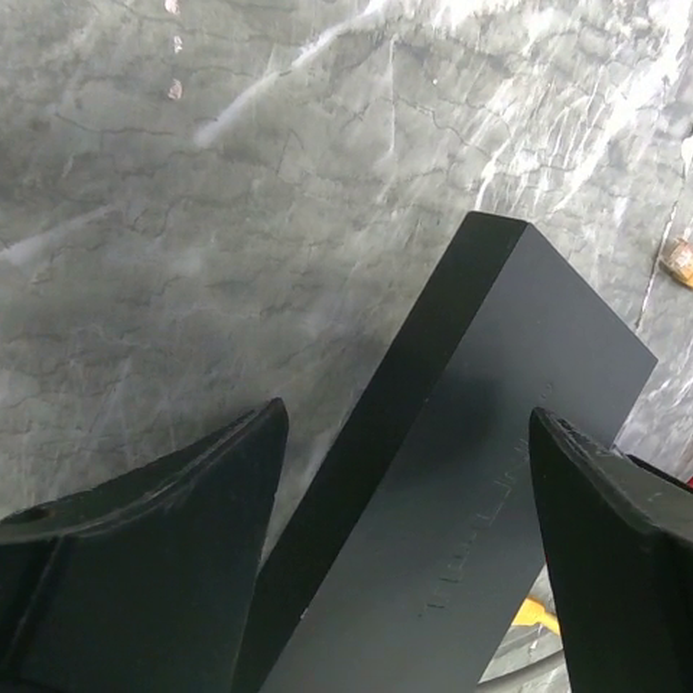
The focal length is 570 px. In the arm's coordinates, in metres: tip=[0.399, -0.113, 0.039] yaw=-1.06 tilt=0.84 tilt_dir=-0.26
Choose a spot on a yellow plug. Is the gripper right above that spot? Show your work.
Yellow plug: at (532, 614)
Where the gripper would land: (392, 409)
Gap right in the picture: about 0.074 m
Gap up in the picture: about -0.116 m
Picture right, in the arm's axes = (cos(yaw), sin(yaw)) = (cos(-1.06), sin(-1.06)) = (0.489, -0.872)
Picture up, in the arm's axes = (-sin(yaw), cos(yaw)) = (0.872, 0.489)
Move = gap right * picture right + gap up * picture up = 0.074 * (0.489, -0.872) + (-0.116) * (0.872, 0.489) = (-0.065, -0.121) m
New position = tip + move = (0.399, -0.113) + (-0.065, -0.121) = (0.334, -0.234) m
Length of the move = sqrt((-0.065)^2 + (-0.121)^2) = 0.137 m
Lined up (within 0.02 m)? 0.137 >= 0.02, so no
